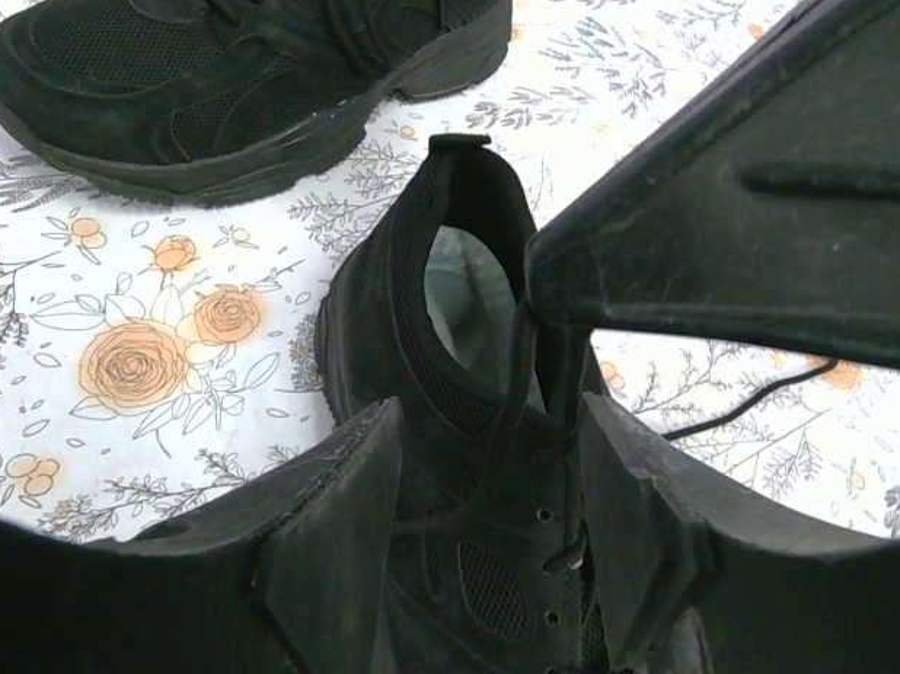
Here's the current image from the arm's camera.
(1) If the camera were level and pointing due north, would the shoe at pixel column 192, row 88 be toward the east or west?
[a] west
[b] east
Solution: a
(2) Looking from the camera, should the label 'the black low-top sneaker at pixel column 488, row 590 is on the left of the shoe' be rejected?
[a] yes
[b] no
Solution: a
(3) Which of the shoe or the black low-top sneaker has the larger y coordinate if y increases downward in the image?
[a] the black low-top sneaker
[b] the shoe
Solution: a
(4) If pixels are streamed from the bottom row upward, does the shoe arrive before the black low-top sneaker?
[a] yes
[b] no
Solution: b
